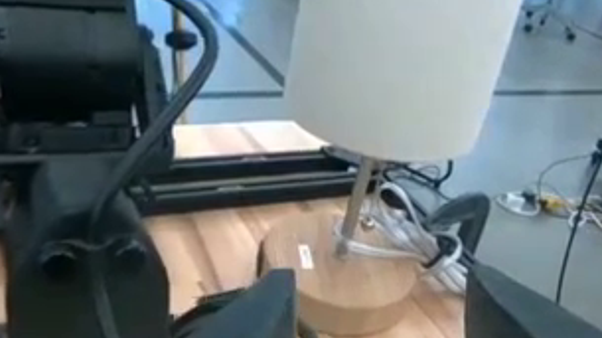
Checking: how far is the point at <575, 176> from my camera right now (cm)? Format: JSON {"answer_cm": 293.7}
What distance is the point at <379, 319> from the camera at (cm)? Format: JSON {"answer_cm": 53.4}
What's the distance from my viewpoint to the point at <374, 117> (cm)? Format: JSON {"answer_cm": 44.0}
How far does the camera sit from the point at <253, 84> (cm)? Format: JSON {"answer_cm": 317.5}
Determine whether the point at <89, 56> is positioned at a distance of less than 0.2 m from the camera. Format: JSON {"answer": false}
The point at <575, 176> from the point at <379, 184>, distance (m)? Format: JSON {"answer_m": 2.645}
